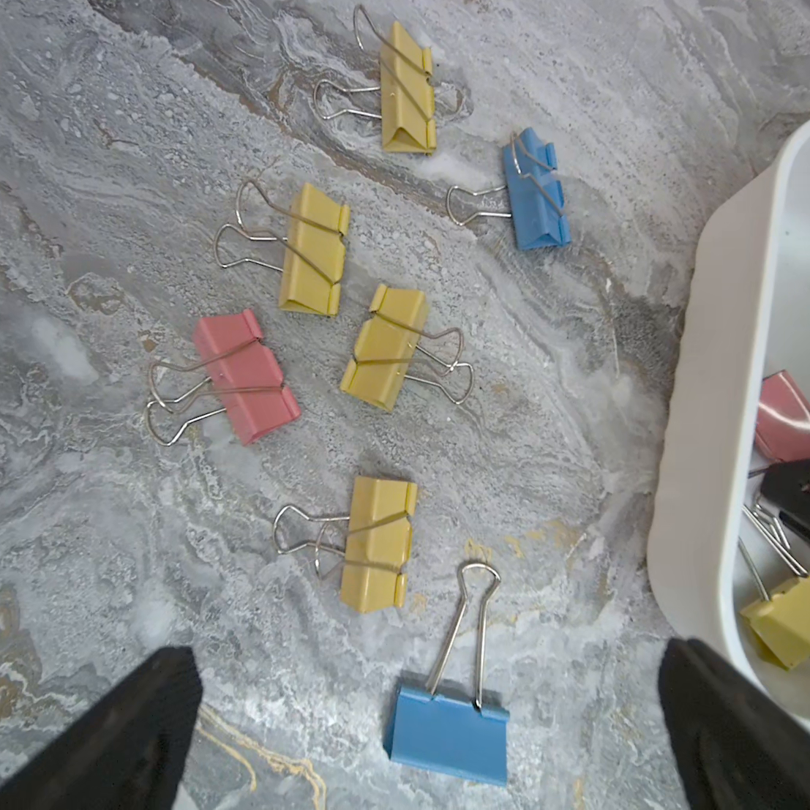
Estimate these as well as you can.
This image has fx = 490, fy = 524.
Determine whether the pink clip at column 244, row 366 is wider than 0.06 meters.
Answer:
No
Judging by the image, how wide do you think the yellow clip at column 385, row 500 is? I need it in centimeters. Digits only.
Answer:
2.8
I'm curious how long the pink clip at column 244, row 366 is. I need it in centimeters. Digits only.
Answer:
5.0
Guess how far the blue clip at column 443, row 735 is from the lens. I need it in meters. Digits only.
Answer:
0.207
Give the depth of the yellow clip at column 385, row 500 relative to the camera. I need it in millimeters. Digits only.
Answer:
207
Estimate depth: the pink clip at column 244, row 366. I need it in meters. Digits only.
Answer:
0.205
